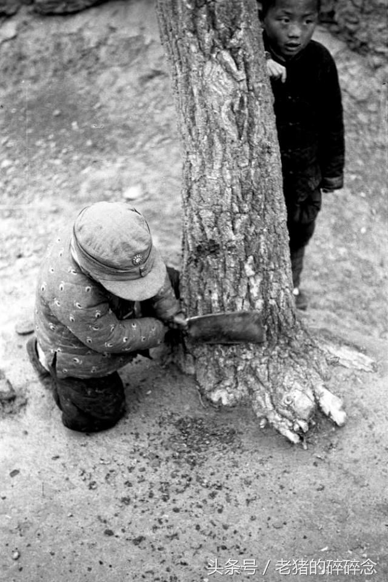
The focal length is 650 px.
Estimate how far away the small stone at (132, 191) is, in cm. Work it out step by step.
Edges: (123, 192), (142, 192)
Actual size ~ 13.6 cm
Size in the image = 142 - 123 = 19 px
Distance from the camera = focal length * actual size / size in the image = 650 * 13.6 / 19 = 465.3 cm
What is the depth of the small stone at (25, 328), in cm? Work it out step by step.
Edges: (15, 328), (34, 328)
Actual size ~ 10.0 cm
Size in the image = 34 - 15 = 19 px
Distance from the camera = focal length * actual size / size in the image = 650 * 10.0 / 19 = 342.1 cm
